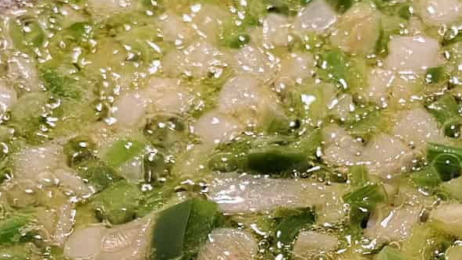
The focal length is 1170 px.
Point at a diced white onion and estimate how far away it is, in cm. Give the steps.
Position in the image: (262, 193)
Endpoints: (208, 191), (325, 194)
Apparent size = √((325 - 208)² + (194 - 191)²) = 117 px
Physical size ≈ 2.4 cm
Distance = focal length · physical size / apparent size = 1170 · 2.4 / 117 = 24.0 cm
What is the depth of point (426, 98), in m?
0.26
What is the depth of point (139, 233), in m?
0.23
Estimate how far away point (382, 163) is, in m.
0.24
